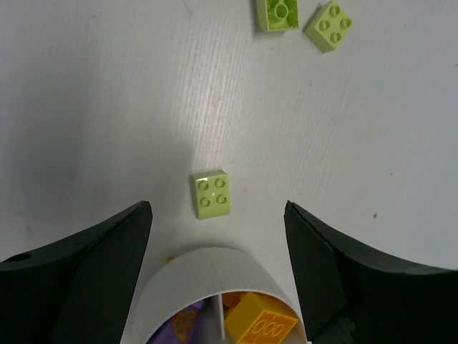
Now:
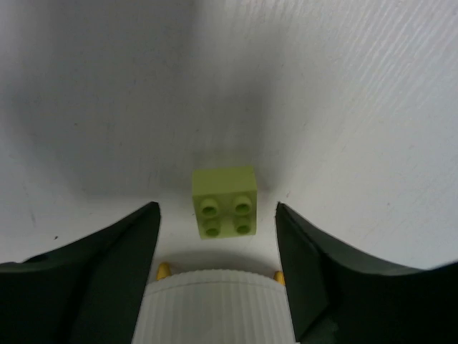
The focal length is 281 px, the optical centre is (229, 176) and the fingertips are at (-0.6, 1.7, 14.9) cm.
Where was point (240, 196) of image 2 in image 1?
[219, 173]
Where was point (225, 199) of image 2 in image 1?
[211, 176]
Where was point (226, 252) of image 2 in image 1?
[214, 234]
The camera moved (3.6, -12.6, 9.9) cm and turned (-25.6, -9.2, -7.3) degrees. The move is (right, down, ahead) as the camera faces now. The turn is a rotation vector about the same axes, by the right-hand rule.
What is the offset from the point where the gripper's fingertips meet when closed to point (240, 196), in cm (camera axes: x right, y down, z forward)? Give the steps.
In image 1: (219, 173)
Lens distortion: small
Without the rotation = (219, 173) rotated by (25.6, 9.2, 7.3) degrees = (276, 39)
Parallax in y = 39 − 196 = -157 px
Pixels from centre = 39 − 176 = -137 px
Depth = (focal length × move down − pixels from centre × move ahead) ÷ parallax = (281 × (-12.6) − (-137) × 9.9) ÷ (-157) = (-3540.6 − (-1356.3)) ÷ (-157) = -2184.3 ÷ (-157) = 13.9 cm
Right of the camera = (x − centre x) × depth ÷ focal length = (240 − 229) × 13.9 ÷ 281 = 0.5 cm
Down from the camera = (y − centre y) × depth ÷ focal length = (196 − 176) × 13.9 ÷ 281 = 1.0 cm
Offset = (right, down, depth) − fingertips = (0.5, 1.0, 13.9) − (-0.6, 1.7, 14.9) = (1.1, -0.7, -1.0) cm
Between the fingers? maybe
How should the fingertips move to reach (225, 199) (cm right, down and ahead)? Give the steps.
In image 1: (211, 176)
Lens distortion: small
Without the rotation = (211, 176) rotated by (25.6, 9.2, 7.3) degrees = (266, 42)
Parallax in y = 42 − 199 = -157 px
Pixels from centre = 42 − 176 = -134 px
Depth = (focal length × move down − pixels from centre × move ahead) ÷ parallax = (281 × (-12.6) − (-134) × 9.9) ÷ (-157) = (-3540.6 − (-1326.6)) ÷ (-157) = -2214 ÷ (-157) = 14.1 cm
Right of the camera = (x − centre x) × depth ÷ focal length = (225 − 229) × 14.1 ÷ 281 = -0.2 cm
Down from the camera = (y − centre y) × depth ÷ focal length = (199 − 176) × 14.1 ÷ 281 = 1.2 cm
Offset = (right, down, depth) − fingertips = (-0.2, 1.2, 14.1) − (-0.6, 1.7, 14.9) = (0.4, -0.5, -0.8) cm
Between the fingers? yes
